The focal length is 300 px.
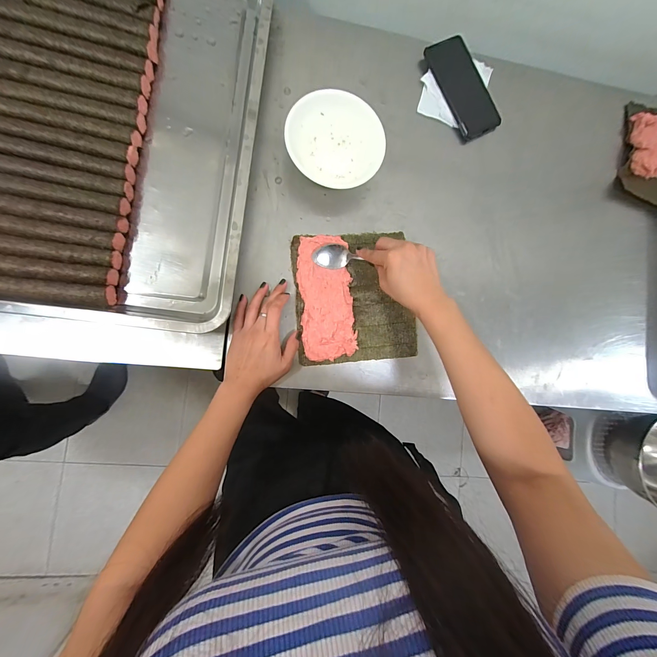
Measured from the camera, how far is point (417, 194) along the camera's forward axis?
1.602 ft

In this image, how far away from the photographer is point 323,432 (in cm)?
54.4

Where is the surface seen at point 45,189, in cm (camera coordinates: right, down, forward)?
(-36.1, -17.7, 37.9)

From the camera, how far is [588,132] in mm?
543

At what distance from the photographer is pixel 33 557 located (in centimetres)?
103.0

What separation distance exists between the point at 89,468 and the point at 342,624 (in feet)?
4.389

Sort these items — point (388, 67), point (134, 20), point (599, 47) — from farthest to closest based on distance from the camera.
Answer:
point (599, 47)
point (388, 67)
point (134, 20)

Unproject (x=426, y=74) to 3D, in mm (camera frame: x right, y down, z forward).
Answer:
(166, -430, 502)

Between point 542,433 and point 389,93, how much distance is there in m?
0.542

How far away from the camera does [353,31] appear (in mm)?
474

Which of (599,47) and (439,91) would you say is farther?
(599,47)

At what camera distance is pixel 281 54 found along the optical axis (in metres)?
0.467

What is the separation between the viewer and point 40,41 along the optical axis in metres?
0.390

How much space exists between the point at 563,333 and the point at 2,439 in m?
1.146

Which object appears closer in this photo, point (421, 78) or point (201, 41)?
point (201, 41)

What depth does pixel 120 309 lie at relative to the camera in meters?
0.411

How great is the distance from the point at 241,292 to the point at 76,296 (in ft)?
0.678

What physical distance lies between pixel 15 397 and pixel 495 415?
3.084 ft

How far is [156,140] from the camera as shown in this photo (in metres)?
0.438

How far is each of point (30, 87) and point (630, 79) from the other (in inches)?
40.39

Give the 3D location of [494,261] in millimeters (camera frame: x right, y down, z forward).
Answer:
(284, -115, 507)

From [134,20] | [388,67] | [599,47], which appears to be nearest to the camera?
[134,20]

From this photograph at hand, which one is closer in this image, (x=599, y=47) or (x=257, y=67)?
(x=257, y=67)
